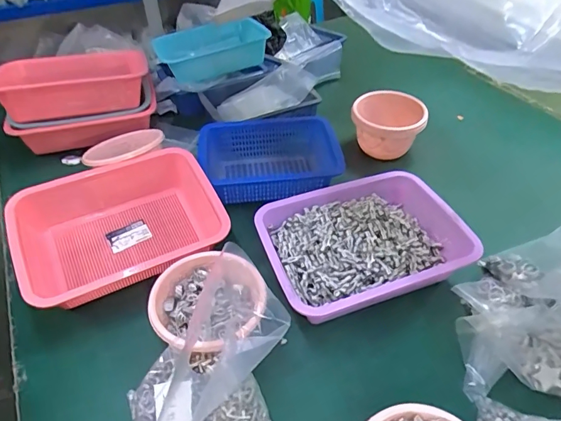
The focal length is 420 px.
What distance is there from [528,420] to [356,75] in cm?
90.1

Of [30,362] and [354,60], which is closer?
[30,362]

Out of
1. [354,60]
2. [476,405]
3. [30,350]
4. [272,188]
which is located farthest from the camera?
[354,60]

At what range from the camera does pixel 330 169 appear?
29.41 inches

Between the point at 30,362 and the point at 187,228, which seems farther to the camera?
the point at 187,228

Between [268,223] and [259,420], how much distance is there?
0.995 ft

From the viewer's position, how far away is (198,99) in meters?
0.950

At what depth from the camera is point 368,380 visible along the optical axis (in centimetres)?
55.9

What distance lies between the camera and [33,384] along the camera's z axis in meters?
0.560

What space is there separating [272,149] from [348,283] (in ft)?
1.247

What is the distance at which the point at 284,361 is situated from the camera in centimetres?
58.0

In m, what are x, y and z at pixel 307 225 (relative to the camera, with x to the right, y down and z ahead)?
(0.043, 0.024, 0.665)

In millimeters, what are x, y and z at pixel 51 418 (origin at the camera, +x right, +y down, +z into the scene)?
(-294, 267, 540)

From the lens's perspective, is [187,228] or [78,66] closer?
[187,228]

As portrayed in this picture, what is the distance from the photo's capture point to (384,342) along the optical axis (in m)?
0.598

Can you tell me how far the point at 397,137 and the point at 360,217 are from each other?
26.3 cm

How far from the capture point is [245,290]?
603 mm

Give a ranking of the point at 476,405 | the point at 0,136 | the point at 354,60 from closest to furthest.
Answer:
the point at 476,405, the point at 0,136, the point at 354,60

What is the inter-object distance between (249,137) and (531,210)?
0.828 metres

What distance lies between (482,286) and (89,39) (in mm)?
968

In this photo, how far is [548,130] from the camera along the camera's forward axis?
1.077 metres

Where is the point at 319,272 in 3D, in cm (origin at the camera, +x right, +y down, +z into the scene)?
(5.7, 9.0, 61.0)

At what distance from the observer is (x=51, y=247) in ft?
2.268
